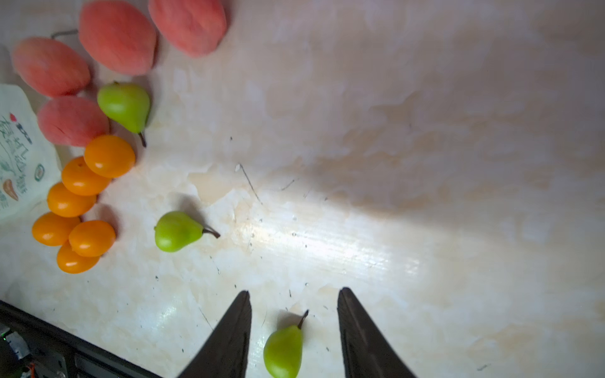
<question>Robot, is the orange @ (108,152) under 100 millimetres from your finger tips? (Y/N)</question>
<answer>N</answer>
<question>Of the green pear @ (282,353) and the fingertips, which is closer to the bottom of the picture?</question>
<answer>The green pear @ (282,353)</answer>
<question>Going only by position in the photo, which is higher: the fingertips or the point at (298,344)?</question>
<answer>The fingertips</answer>
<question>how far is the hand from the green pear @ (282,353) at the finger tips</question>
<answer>Approx. 93 millimetres</answer>
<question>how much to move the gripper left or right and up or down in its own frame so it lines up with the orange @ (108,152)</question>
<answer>Left 145 millimetres, then up 30 millimetres</answer>
